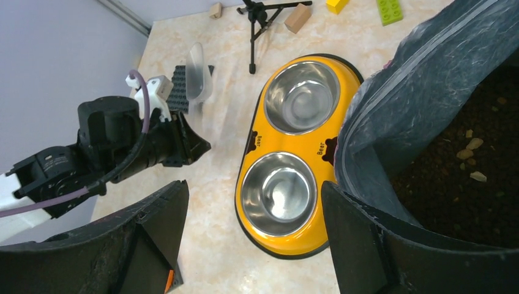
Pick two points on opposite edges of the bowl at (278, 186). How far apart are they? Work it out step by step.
Real size ≈ 13.8 cm
Opposite edges: (279, 152), (279, 236)
Size in pixels = 236 - 152 = 84 px
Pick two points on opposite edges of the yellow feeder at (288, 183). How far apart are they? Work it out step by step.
Real size ≈ 36.4 cm
Opposite edges: (273, 255), (316, 54)
Size in pixels = sqrt((316 - 273)^2 + (255 - 54)^2) = 206 px
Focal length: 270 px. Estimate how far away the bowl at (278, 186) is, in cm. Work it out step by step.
Distance = focal length * real size / size in pixels = 270 * 13.8 / 84 = 44.4 cm
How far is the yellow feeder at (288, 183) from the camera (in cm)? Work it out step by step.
Distance = focal length * real size / size in pixels = 270 * 36.4 / 206 = 47.7 cm
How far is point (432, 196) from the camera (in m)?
0.30
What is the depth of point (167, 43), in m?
0.77
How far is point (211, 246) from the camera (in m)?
0.53
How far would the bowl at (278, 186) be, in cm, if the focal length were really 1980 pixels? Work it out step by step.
Distance = focal length * real size / size in pixels = 1980 * 13.8 / 84 = 325.3 cm
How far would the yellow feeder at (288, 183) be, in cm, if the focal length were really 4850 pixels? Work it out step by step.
Distance = focal length * real size / size in pixels = 4850 * 36.4 / 206 = 857.0 cm
